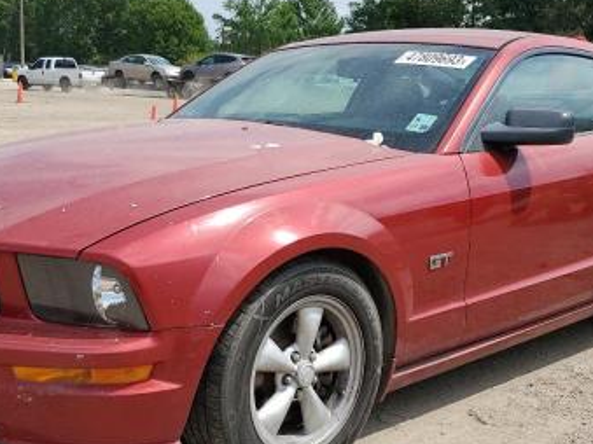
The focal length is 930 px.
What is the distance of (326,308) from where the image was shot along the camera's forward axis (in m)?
3.03

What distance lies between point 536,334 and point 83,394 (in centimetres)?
219

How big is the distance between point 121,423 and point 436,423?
148 cm

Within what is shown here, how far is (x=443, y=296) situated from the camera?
340 centimetres

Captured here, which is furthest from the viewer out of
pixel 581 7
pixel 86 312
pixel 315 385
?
pixel 581 7

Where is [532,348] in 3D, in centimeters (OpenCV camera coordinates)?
(117, 63, 463)

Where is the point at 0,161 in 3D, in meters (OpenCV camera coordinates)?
(-1.08, -0.22, 3.38)

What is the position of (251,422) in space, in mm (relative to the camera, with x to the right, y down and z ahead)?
(-139, 611, 2804)

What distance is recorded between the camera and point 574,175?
156 inches

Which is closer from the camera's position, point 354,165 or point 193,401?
point 193,401

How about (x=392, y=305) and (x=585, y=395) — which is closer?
(x=392, y=305)

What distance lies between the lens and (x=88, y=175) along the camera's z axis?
3.04m

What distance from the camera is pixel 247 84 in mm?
4413

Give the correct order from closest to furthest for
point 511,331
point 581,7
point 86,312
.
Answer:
point 86,312
point 511,331
point 581,7

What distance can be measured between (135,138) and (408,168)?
3.57 ft

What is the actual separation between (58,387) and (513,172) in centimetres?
198

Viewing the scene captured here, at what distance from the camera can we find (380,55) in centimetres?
406

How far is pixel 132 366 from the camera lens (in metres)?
2.56

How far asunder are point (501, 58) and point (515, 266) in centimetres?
86

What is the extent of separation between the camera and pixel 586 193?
13.2 ft

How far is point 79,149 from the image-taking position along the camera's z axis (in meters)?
3.48

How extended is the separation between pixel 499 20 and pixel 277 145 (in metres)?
79.2
